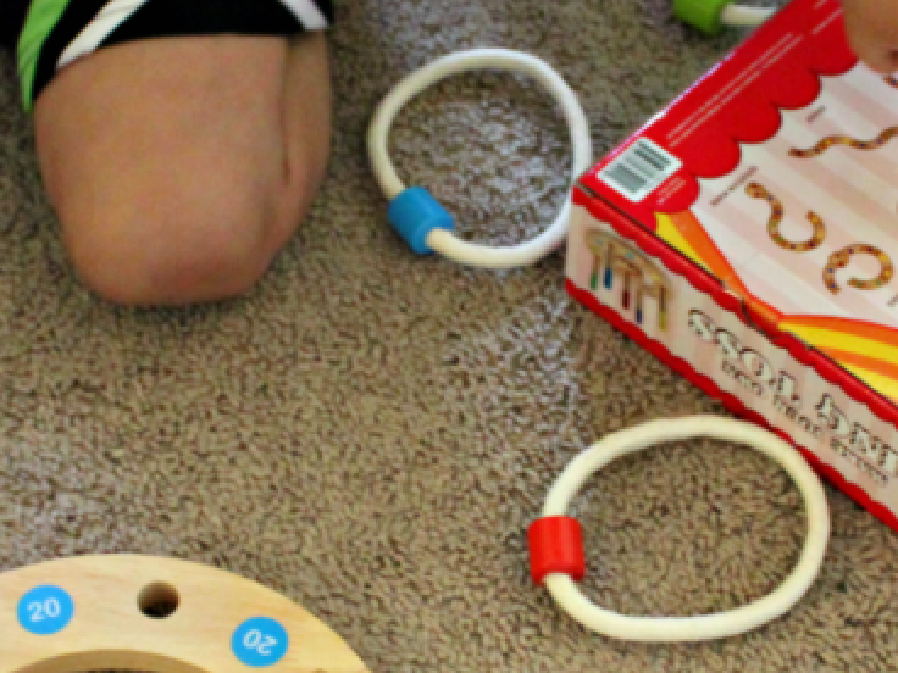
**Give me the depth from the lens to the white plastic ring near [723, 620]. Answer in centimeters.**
Around 104.8 centimeters

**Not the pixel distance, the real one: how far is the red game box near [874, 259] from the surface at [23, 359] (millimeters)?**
Around 367 millimeters

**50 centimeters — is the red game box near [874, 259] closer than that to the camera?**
Nope

